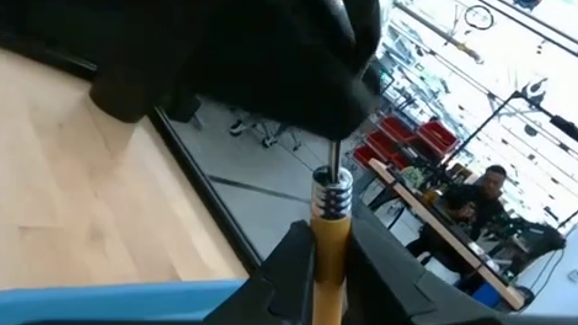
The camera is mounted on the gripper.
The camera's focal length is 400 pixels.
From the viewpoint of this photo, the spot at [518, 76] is 11.8 ft away.
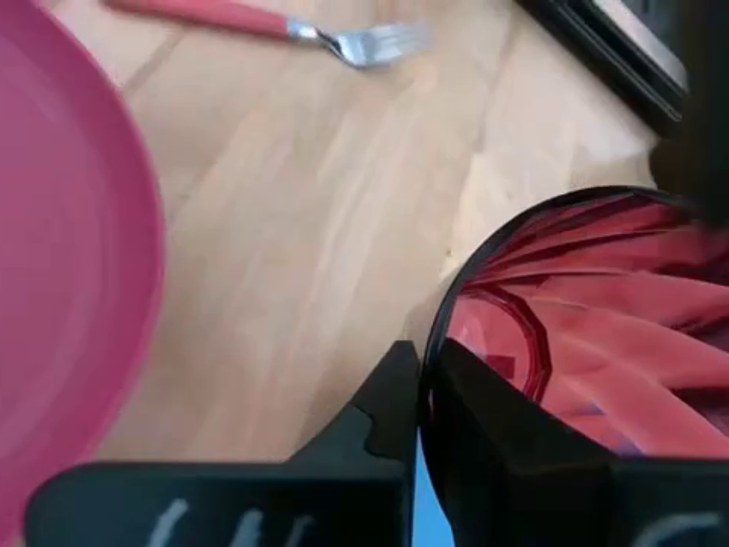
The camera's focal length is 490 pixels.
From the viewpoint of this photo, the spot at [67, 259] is 0.6 ft away.
